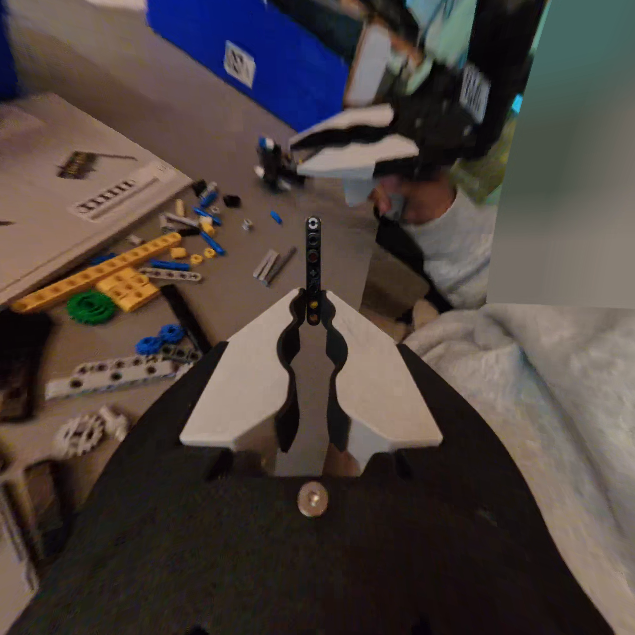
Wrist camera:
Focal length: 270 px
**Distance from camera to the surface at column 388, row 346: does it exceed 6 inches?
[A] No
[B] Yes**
A

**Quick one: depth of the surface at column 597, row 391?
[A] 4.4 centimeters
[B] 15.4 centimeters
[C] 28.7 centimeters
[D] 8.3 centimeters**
B

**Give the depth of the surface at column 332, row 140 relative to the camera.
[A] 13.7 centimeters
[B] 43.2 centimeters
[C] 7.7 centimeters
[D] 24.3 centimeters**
D

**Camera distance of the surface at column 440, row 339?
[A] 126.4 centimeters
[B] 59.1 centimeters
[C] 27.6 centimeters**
C

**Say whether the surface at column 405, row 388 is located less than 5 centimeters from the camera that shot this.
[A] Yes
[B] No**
B

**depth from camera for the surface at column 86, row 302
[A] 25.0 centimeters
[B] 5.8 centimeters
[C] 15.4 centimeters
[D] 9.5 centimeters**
C

